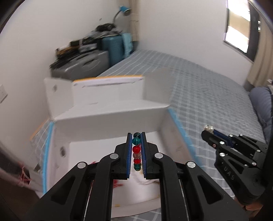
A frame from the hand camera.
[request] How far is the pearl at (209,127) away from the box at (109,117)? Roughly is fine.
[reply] 23 centimeters
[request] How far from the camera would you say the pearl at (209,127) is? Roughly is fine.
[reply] 15 centimeters
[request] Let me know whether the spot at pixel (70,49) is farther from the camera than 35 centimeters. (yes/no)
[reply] Yes
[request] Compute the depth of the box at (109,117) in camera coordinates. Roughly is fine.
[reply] 26 centimeters
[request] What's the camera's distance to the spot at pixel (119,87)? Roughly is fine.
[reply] 47 centimeters
